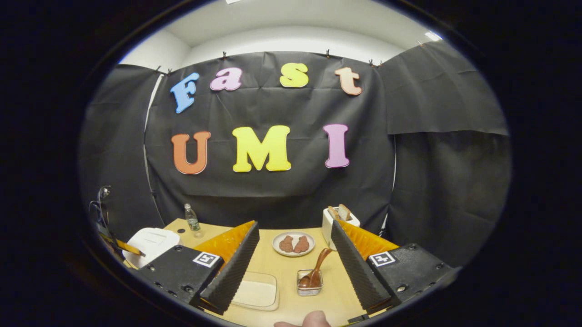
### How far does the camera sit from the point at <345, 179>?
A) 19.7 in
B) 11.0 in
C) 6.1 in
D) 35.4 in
D)

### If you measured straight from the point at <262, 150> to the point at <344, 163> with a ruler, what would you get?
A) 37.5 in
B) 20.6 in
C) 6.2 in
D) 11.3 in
B)

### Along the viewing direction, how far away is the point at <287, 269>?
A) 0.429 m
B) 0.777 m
A)

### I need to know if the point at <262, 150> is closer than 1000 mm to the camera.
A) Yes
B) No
A)

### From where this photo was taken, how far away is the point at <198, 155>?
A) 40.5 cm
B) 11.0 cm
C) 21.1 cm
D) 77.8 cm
D)

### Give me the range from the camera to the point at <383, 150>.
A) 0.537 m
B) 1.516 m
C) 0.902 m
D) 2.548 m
C)

